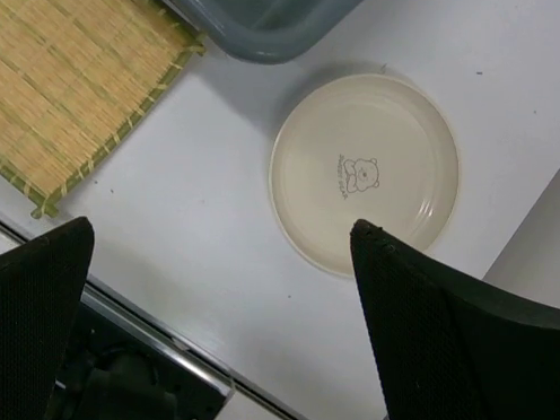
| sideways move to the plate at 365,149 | 13.4 centimeters right |
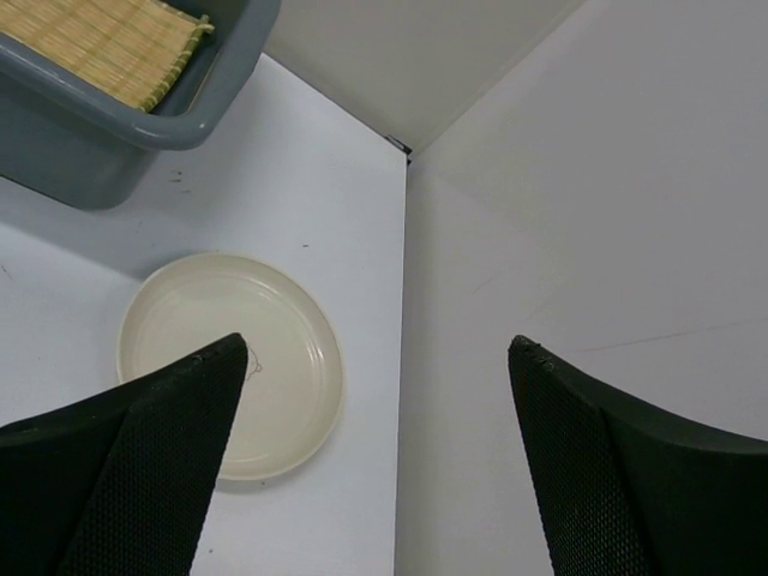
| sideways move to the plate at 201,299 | 16.6 centimeters left |
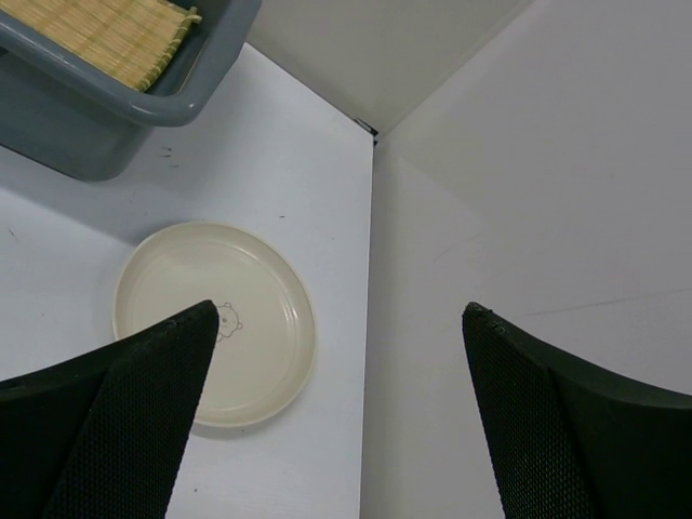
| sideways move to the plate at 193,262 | 15.6 centimeters left |
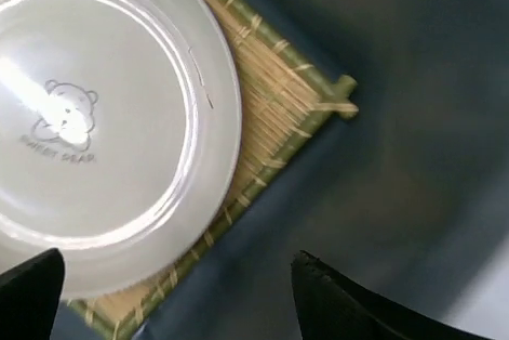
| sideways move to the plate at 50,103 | 7.9 centimeters left |
